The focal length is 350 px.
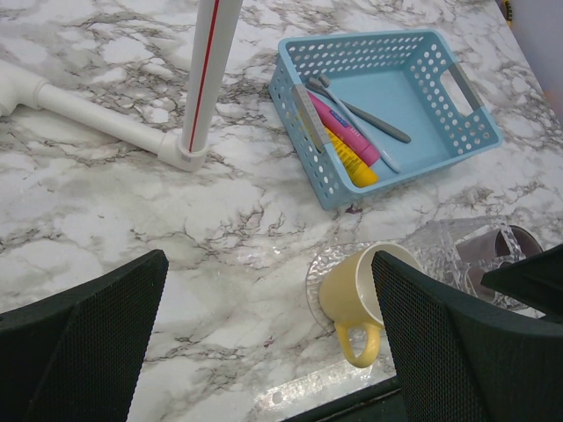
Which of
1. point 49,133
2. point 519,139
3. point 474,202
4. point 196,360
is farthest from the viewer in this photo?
point 519,139

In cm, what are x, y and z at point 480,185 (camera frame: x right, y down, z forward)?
(32.8, -4.9, 57.1)

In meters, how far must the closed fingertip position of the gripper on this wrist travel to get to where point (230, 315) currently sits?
0.24

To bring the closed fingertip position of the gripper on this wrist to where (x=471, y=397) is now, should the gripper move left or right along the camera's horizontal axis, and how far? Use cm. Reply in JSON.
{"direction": "right", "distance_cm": 4.7}

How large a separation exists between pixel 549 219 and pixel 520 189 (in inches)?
2.93

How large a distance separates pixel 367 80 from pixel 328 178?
238 mm

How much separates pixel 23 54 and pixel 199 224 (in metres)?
0.27

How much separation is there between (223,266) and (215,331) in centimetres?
6.8

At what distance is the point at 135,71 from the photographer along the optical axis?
0.42 meters

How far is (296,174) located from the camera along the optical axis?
0.45m

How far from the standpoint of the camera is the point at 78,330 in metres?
0.09

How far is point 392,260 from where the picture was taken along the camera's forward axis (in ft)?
0.43

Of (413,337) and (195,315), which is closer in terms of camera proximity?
(413,337)

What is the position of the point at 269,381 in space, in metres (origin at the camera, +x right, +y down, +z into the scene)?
(-0.015, 0.171, 0.354)

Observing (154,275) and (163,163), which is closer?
(154,275)

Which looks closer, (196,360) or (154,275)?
(154,275)

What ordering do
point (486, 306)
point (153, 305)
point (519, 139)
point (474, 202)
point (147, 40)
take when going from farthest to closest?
point (519, 139) → point (474, 202) → point (147, 40) → point (153, 305) → point (486, 306)

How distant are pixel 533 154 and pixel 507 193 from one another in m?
0.14

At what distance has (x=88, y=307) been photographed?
0.09 metres

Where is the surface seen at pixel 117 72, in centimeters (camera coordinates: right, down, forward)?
(-20.1, -17.2, 41.1)

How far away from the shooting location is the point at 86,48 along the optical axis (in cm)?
40.8

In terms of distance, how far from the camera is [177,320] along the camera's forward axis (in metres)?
0.34

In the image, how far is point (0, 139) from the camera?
13.47 inches

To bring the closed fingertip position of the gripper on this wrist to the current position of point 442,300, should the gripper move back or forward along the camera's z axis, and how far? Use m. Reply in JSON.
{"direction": "back", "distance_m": 0.059}

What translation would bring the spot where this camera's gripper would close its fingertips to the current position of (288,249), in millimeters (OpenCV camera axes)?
(11, 22, 262)

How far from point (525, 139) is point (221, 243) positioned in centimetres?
63.5

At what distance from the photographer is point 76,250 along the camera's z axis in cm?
33.3
